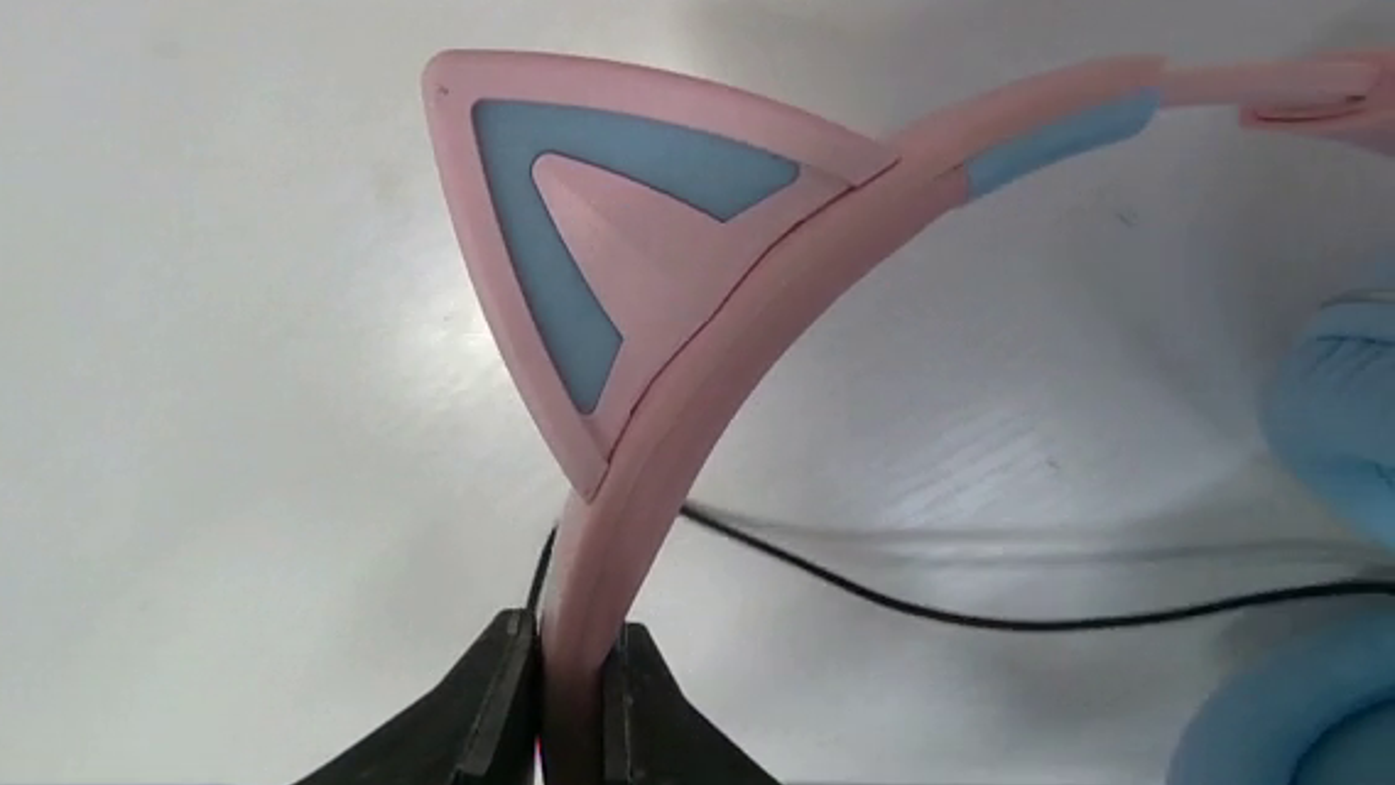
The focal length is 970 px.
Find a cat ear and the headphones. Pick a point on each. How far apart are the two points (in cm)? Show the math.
Cat ear: at (619, 192), depth ≈ 10.9 cm
Headphones: at (655, 224), depth ≈ 11.0 cm
Offset across the image ≈ 0.5 cm
Depth offset = 11.0 - 10.9 = 0.1 cm
Total distance = √(offset across the image² + depth offset²) = √(0.5² + 0.1²) = 0.5 cm
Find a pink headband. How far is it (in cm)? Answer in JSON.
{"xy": [695, 273], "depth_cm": 11.1}
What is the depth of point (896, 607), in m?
0.232
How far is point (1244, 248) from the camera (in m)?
0.179
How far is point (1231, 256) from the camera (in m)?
0.180
